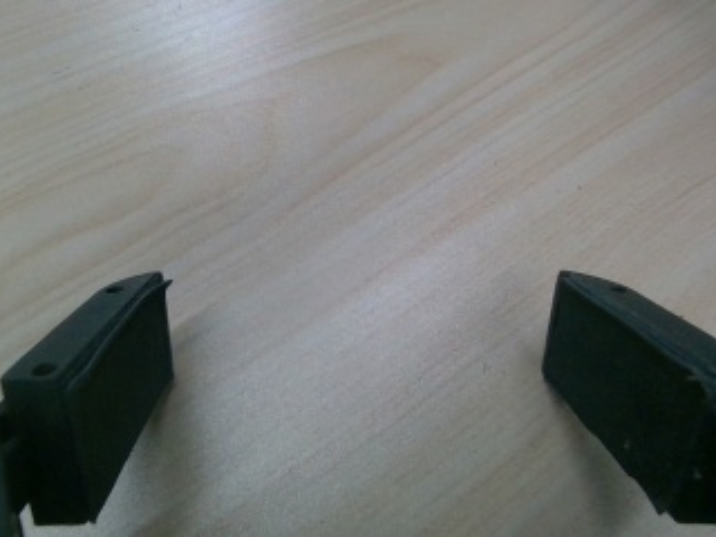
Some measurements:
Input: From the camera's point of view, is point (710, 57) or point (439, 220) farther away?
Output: Point (710, 57) is farther.
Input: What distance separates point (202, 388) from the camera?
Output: 101 mm from the camera.
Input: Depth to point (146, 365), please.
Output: Its depth is about 79 mm.
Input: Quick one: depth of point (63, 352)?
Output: That's 61 mm.
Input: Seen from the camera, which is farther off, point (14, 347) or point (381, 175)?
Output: It's point (381, 175).
